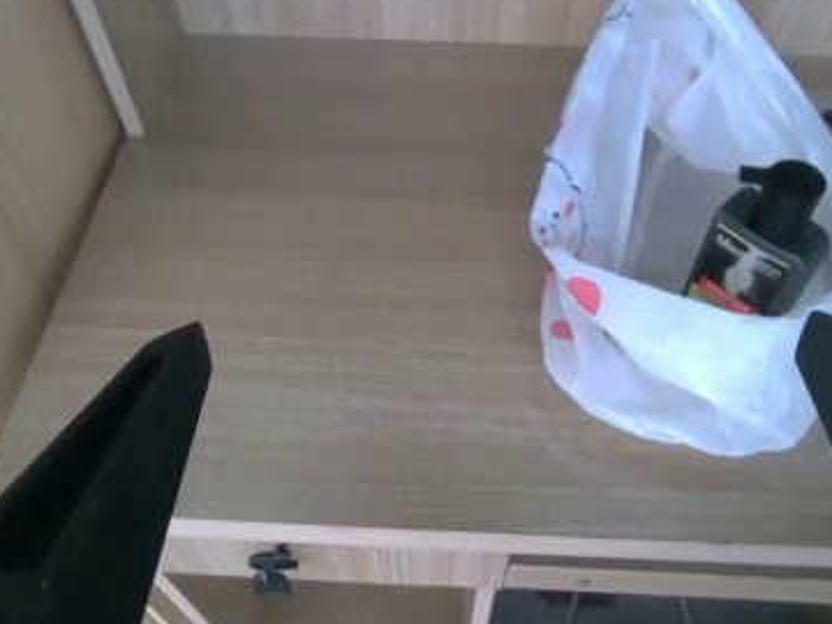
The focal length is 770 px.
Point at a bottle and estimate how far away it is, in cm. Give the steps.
Position in the image: (766, 248)
Endpoints: (717, 215), (820, 263)
Span in the image = √((820 − 717)² + (263 − 215)²) = 114 px
Real span ≈ 6.2 cm
Distance from the camera = focal length × real span ÷ span in the image = 770 × 6.2 ÷ 114 = 41.9 cm
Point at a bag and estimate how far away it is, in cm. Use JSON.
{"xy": [689, 107], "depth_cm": 57.7}
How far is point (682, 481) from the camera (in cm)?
45.2
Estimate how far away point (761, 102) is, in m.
0.54
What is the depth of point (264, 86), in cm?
65.7
